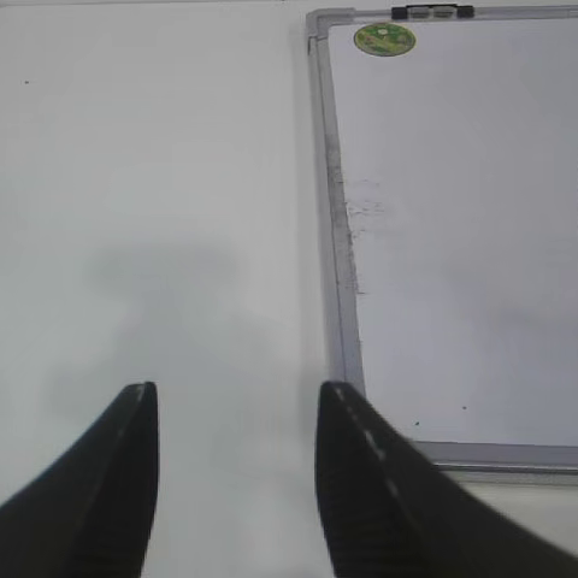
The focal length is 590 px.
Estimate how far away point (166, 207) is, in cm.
44.1
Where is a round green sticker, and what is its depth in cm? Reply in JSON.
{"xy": [385, 39], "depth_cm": 55.8}
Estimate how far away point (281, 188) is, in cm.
44.6
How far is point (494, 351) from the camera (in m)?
0.350
